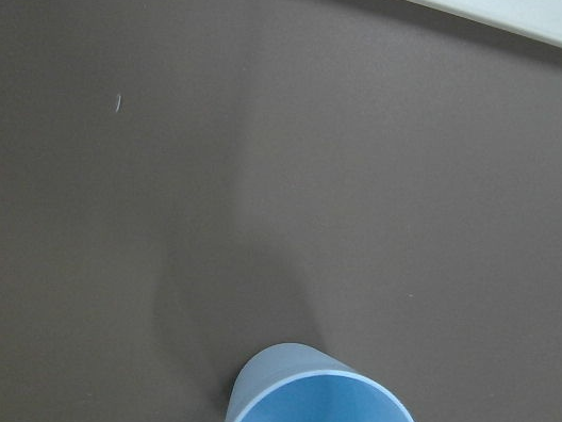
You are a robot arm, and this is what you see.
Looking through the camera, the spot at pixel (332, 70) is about 263 mm away.
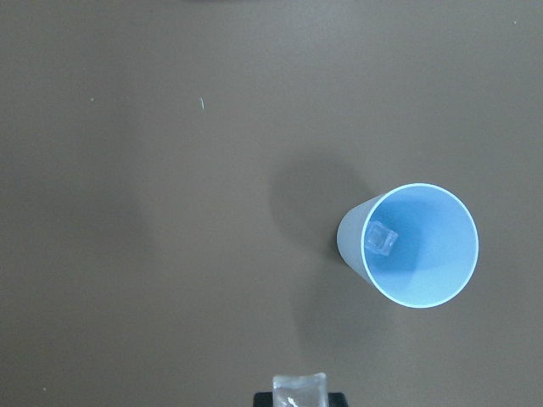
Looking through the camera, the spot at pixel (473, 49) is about 341 mm away.
